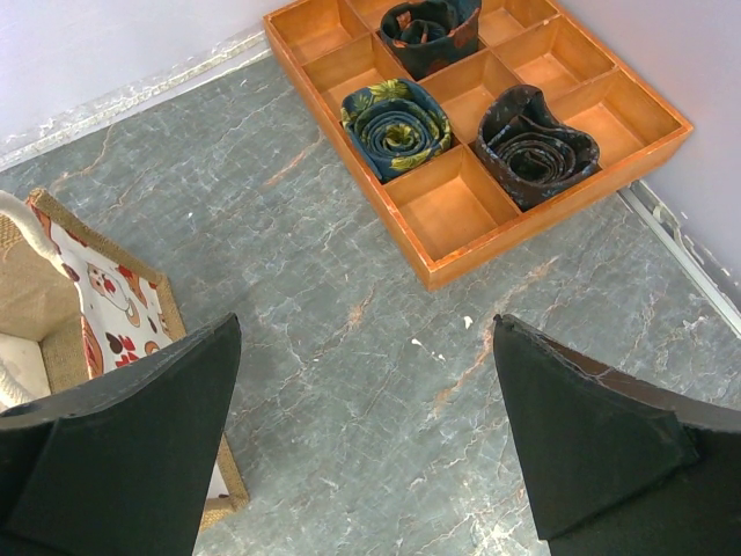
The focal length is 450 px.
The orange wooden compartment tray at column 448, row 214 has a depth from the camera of 42 centimeters.
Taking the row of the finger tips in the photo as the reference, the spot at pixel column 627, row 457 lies below it.
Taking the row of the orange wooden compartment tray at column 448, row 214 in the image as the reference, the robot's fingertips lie below it.
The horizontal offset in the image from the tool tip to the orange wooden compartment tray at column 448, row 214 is 8 centimeters right.
